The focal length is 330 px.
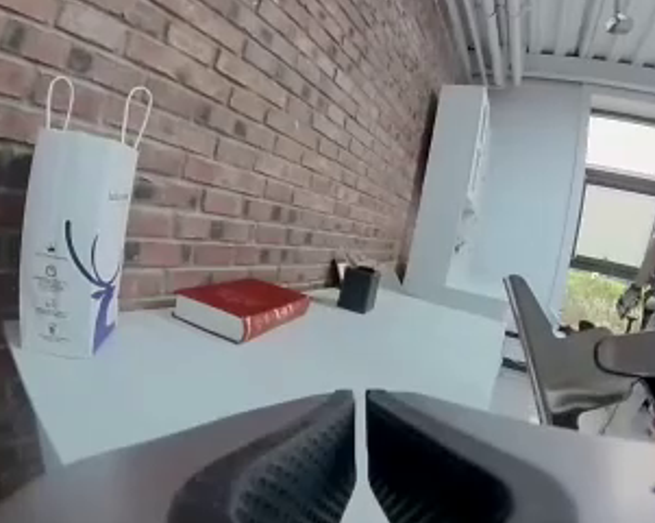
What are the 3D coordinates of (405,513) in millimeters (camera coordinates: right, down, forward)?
(22, 77, 86)

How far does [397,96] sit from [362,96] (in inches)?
13.23

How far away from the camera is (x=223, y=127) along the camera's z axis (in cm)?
65.1

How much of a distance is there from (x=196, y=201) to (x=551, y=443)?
0.687 m

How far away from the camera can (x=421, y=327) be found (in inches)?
34.10

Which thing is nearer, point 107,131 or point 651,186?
point 107,131

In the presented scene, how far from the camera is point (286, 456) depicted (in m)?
0.076

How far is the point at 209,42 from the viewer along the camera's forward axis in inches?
21.92

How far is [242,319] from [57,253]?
292 mm

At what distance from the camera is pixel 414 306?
1114 millimetres

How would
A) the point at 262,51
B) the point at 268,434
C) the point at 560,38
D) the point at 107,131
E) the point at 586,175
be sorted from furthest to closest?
the point at 586,175 → the point at 560,38 → the point at 262,51 → the point at 107,131 → the point at 268,434

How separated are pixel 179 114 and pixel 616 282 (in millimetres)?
3436

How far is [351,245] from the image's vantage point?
1288mm

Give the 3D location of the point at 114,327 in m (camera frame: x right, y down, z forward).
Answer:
(-0.337, 0.108, 0.475)

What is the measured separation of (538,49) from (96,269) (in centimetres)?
339.0

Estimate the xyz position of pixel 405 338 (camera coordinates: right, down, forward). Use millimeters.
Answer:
(180, 182, 744)

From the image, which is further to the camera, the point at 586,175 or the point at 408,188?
the point at 586,175

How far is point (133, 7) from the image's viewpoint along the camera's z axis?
41.5cm

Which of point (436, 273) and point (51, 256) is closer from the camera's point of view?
point (51, 256)

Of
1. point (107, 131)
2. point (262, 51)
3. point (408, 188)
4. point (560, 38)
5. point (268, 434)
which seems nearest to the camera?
point (268, 434)

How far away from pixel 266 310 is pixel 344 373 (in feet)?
0.622

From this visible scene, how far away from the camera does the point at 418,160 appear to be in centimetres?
176.0

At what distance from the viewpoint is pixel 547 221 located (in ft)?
7.821
